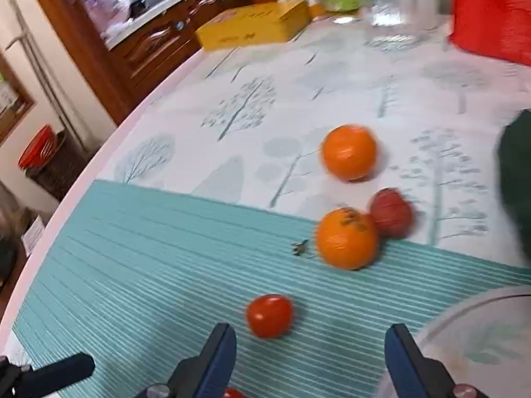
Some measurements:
Question: What would you say the width of the tomato at column 267, row 314 is?
[A] 5 cm
[B] 3 cm
Answer: B

Question: What's the z-distance of the tomato at column 267, row 314 from the camera?
[A] 11 cm
[B] 18 cm
[C] 7 cm
[D] 31 cm
Answer: B

